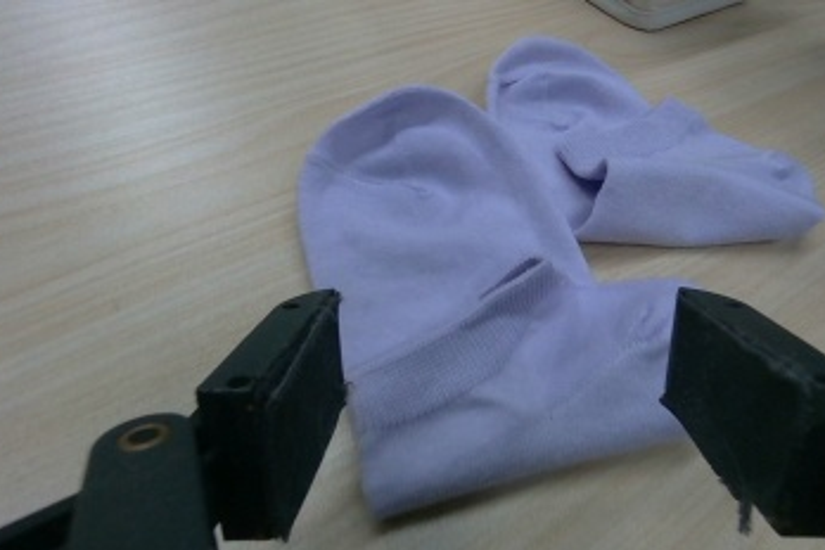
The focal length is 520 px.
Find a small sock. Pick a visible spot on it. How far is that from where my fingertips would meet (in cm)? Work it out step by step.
Where the fingertips would meet: pixel (510, 318), depth ≈ 11.4 cm
Small sock: pixel (657, 183), depth ≈ 17.2 cm
Ahead = object depth - fingertip depth = 17.2 - 11.4 = 5.8 cm
Right of the fingertips ≈ 5.4 cm
Down from the fingertips ≈ -4.1 cm
Total distance = √(ahead² + right² + down²) = √(5.8² + 5.4² + (-4.1)²) = 8.9 cm
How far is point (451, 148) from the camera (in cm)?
18.0
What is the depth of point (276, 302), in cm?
14.7
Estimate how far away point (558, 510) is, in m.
0.124
